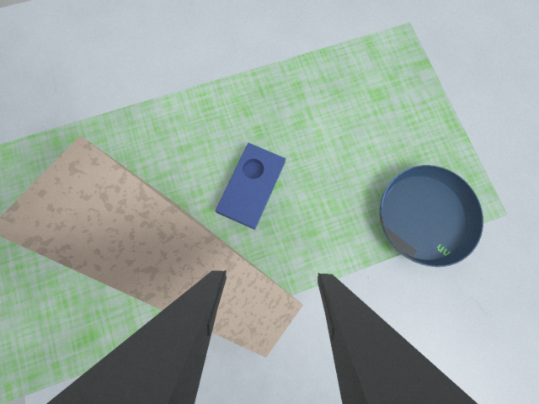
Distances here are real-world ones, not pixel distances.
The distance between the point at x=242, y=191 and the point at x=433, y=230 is 164 millimeters.
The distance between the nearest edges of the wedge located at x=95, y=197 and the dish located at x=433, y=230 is 86 millimeters.
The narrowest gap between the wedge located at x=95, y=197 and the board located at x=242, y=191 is 15 millimeters.
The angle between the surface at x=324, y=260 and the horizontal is 0 deg.
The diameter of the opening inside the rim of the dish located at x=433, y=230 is 81 millimeters.
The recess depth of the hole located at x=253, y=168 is 9 millimeters.
